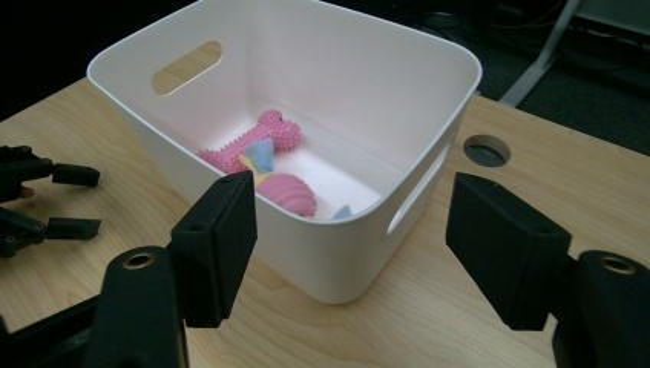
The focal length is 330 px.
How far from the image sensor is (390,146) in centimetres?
33.7

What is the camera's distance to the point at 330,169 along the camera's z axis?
0.36 metres

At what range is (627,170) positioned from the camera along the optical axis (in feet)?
1.11

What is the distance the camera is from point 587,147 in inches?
14.19

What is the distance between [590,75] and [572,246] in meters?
1.56

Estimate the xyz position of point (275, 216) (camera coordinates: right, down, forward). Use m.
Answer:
(-0.025, 0.017, 0.171)

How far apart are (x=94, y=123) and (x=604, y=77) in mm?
1830

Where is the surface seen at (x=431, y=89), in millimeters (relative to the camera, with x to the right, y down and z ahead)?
(86, -76, 267)

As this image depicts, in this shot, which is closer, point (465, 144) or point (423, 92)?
point (423, 92)

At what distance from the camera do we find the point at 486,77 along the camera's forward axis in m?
1.46

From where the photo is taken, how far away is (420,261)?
29.4cm

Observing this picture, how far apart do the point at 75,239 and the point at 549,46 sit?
65.17 inches

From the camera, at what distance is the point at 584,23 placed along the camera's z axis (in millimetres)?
1590

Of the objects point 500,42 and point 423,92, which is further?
point 500,42

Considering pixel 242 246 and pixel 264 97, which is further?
pixel 264 97

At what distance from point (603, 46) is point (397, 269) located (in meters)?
1.90

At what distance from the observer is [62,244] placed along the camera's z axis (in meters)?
0.33
